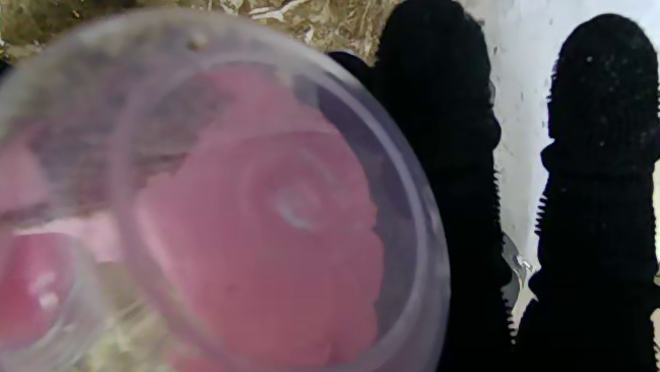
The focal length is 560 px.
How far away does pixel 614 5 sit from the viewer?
0.35 metres

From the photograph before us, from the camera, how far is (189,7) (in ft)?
1.37

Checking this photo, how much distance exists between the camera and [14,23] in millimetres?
349

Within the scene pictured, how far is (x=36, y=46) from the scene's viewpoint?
36.6cm

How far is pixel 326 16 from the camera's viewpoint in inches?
20.52
